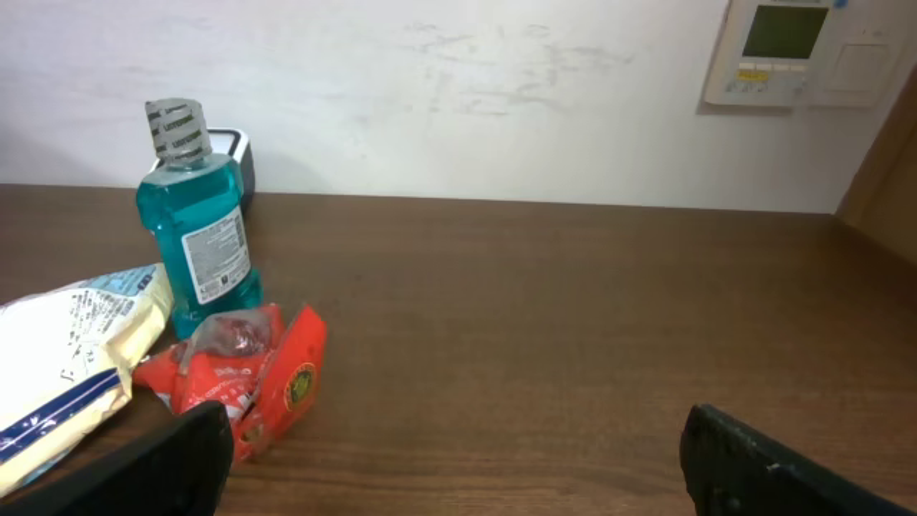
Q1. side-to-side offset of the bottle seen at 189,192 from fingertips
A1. Measured left/right from the fingertips, the bottle seen at 189,192 sits 17.3 centimeters left.

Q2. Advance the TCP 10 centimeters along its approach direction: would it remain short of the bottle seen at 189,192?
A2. Yes

